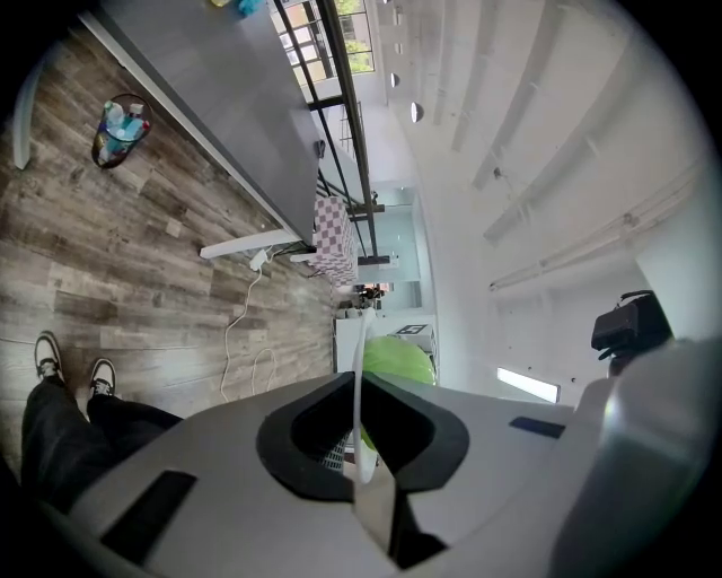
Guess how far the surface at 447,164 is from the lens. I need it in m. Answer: 2.943 m
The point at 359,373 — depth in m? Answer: 0.096 m
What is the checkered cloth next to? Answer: the grey table
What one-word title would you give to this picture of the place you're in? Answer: Indoors
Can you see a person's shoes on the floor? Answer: Yes, a pair of shoes is visible on the floor.
